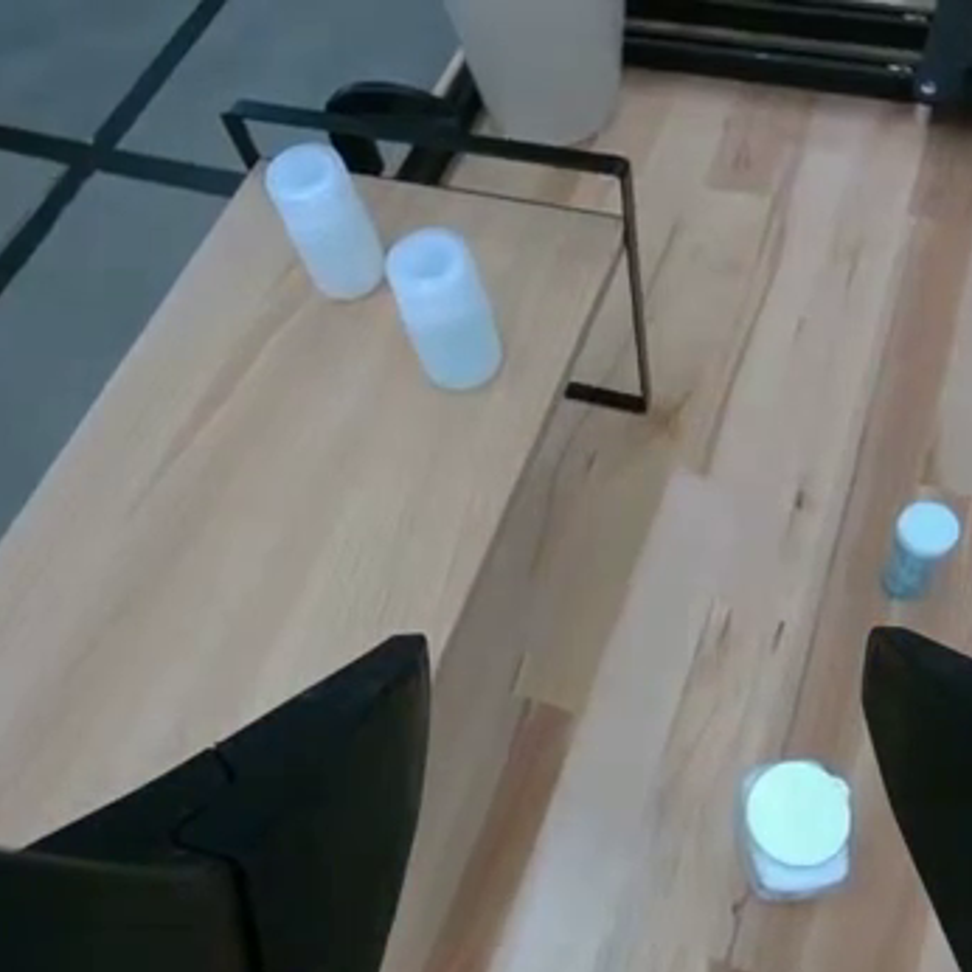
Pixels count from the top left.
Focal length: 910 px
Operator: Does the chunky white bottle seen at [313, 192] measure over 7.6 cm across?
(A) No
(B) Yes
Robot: A
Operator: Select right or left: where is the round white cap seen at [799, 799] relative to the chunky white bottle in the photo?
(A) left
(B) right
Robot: B
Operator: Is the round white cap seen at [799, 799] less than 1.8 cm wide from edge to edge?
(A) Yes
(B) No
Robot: B
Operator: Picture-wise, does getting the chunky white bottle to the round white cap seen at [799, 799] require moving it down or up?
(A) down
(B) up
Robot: A
